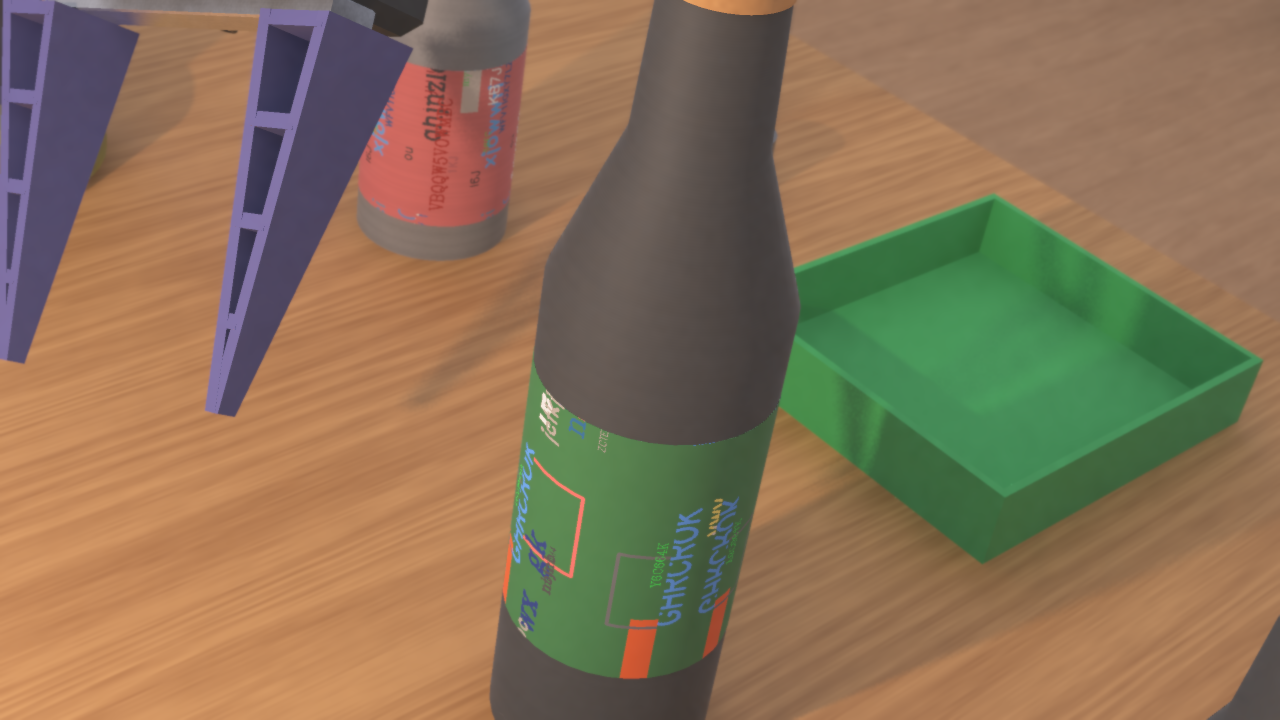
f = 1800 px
The camera sees the tray at column 1001, row 372 at a depth of 650 mm.
The Euclidean distance from the tray at column 1001, row 372 to the spot at pixel column 1265, row 58 measures 2262 mm.
From the viewpoint of this photo, the spot at pixel column 609, row 139 is 755 mm away.
The distance from the camera to the spot at pixel column 566, row 452 comes out to 417 mm.
The estimated depth of the spot at pixel column 1009, row 432 from the camera is 621 mm.
Of the spot at pixel column 1083, row 286 and the spot at pixel column 996, row 110, nearest the camera position is the spot at pixel column 1083, row 286.
